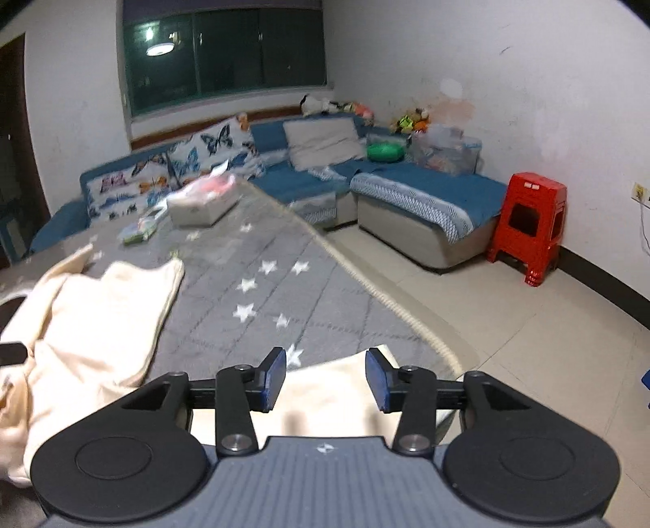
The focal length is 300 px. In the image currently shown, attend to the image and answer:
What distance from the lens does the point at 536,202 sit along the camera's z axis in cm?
118.3

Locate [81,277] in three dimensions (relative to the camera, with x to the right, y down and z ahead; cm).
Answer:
(-35.6, -0.5, 33.5)

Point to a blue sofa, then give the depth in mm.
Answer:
(406, 183), 1557 mm

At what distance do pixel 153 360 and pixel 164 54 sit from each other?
9.991 feet

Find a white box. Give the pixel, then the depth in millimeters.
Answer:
[203,205], 447 millimeters

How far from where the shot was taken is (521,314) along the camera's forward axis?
3.781 feet

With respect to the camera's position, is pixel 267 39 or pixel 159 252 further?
pixel 267 39

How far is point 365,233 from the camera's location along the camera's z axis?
1.842 meters

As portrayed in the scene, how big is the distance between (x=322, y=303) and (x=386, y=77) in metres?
2.588

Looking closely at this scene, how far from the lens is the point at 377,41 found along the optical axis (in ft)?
6.474

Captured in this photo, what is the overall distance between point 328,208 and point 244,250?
144.8 centimetres

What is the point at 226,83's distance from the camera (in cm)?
236.7

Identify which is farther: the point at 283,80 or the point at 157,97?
the point at 283,80

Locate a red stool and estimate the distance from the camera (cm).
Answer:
[528,228], 127.6 cm

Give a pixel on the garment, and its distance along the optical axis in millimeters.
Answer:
(94, 325), 226 millimeters

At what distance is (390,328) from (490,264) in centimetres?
152.4

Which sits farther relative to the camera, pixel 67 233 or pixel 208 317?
pixel 67 233

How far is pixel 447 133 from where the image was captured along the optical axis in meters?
1.647

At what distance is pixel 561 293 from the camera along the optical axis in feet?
4.063

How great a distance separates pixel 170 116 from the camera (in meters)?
2.039

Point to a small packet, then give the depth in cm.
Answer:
(140, 230), 44.9 cm

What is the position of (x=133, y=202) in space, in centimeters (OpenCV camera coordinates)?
(-118.9, -48.6, 156.2)
